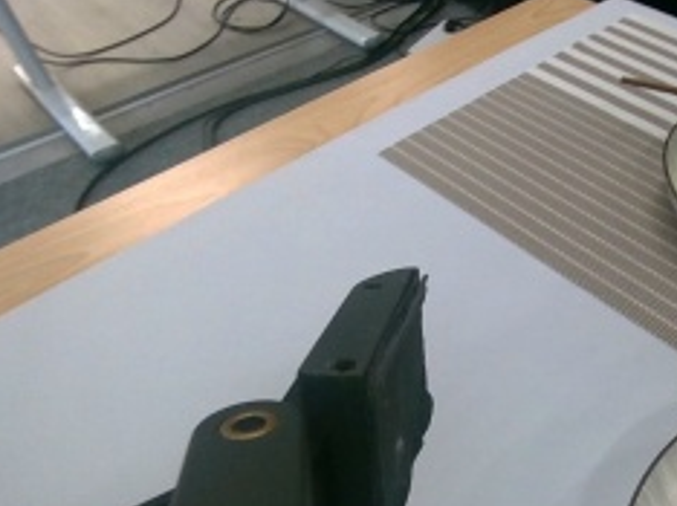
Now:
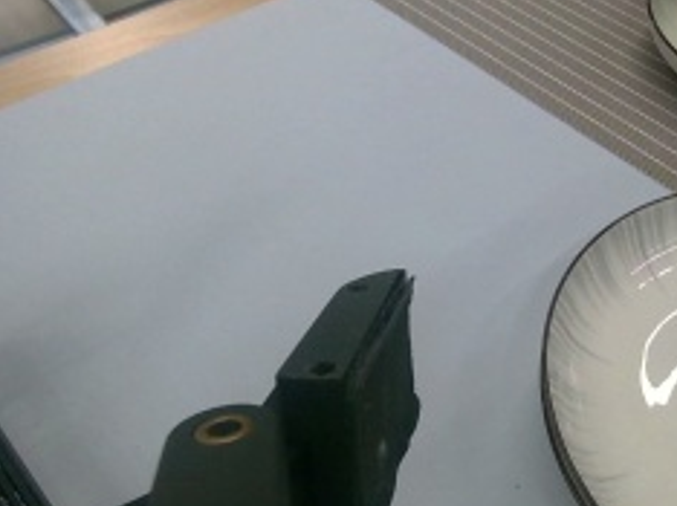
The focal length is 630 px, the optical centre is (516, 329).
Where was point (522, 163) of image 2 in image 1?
[550, 341]
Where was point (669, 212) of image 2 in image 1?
out of view
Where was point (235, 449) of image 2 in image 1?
on the gripper
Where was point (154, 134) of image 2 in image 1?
[176, 324]
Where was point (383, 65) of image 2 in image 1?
[401, 233]
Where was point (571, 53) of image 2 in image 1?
[586, 212]
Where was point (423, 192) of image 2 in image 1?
[454, 380]
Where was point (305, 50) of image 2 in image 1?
[322, 219]
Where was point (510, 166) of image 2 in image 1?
[539, 345]
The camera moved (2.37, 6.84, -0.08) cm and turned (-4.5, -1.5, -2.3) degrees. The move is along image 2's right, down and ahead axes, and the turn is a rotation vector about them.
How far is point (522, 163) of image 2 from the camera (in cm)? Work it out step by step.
Same point in image 1: (550, 341)
Lens distortion: small
With the camera's turn undone = (550, 341) rotated by (4.5, 1.5, 2.3) degrees = (567, 293)
Shift in y = 293 - 163 = 130 px
Pixels from centre = 293 - 329 = -36 px
Depth = (focal length * move down - pixels from centre * move ahead) / shift = (630 * 6.84 - (-36) * (-0.08)) / 130 = (4309.2 - 2.88) / 130 = 4306.32 / 130 = 33.1 cm
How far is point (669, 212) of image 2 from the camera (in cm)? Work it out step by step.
Same point in image 1: out of view, so can't triangulate
Depth ≈ 25.9 cm
